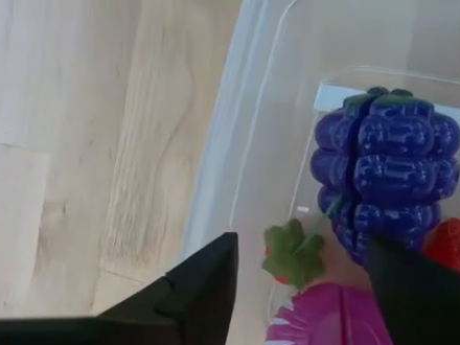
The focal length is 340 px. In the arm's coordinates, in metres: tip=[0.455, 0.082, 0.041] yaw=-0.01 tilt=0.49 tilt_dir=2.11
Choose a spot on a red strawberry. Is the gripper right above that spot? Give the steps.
Red strawberry: at (458, 249)
Going straight down, the gripper lands at: (318, 242)
Error right in the image ≈ 0.049 m
Error up in the image ≈ -0.001 m
Image right, in the arm's axes = (cos(yaw), sin(yaw)) = (cos(-0.01), sin(-0.01)) = (1.000, -0.010)
Image up, in the arm's axes = (-sin(yaw), cos(yaw)) = (0.010, 1.000)
Move = error right · image right + error up · image up = 0.049 · (1.000, -0.010) + (-0.001) · (0.010, 1.000) = (0.049, -0.001) m
Goal = tip + move = (0.455, 0.082) + (0.049, -0.001) = (0.504, 0.081) m
Length of the move = √(0.049² + (-0.001)²) = 0.049 m
Lined up (within 0.02 m)? 0.049 ≥ 0.02, so no
